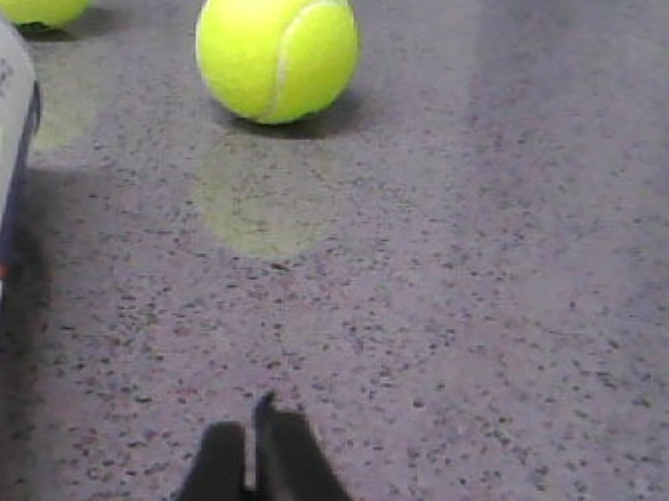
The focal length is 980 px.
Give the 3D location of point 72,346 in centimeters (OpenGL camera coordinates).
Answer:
(-7.1, -2.6, -26.4)

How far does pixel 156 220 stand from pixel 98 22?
0.235 meters

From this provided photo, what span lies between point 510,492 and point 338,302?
3.31 inches

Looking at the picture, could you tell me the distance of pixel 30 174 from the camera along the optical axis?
0.353m

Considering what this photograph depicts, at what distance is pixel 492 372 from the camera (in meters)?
0.275

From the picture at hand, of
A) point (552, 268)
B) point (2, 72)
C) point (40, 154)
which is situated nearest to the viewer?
point (2, 72)

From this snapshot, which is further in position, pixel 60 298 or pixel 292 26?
pixel 292 26

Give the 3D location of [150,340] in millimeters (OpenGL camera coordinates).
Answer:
(-51, -25, -270)

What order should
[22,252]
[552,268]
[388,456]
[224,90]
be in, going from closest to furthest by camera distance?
1. [388,456]
2. [22,252]
3. [552,268]
4. [224,90]

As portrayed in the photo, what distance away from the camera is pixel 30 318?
27.3 cm

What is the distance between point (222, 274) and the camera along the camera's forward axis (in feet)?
1.002

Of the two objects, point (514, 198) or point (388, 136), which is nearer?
point (514, 198)

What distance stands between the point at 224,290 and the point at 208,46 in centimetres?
13.4

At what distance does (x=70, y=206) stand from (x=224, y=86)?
3.64 inches

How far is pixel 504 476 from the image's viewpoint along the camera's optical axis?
0.239 metres

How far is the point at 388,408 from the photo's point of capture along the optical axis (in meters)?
0.256

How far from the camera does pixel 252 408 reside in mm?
250

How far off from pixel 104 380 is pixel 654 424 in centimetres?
14.1

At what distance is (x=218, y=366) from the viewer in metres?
0.263

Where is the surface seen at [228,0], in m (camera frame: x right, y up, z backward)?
(-0.042, 0.099, -0.385)

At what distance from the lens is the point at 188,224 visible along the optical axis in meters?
0.332

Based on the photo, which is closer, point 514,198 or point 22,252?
point 22,252
